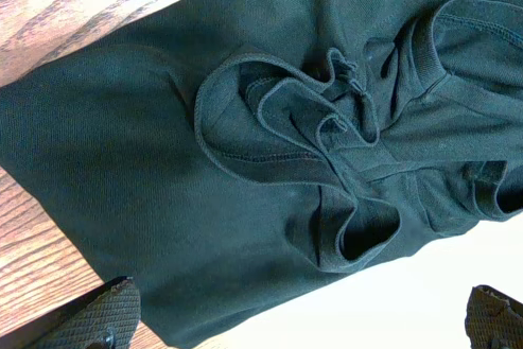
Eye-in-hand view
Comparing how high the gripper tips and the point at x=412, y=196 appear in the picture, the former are lower.
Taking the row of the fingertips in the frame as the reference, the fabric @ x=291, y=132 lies above it.
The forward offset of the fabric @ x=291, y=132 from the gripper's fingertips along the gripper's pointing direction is 130mm.
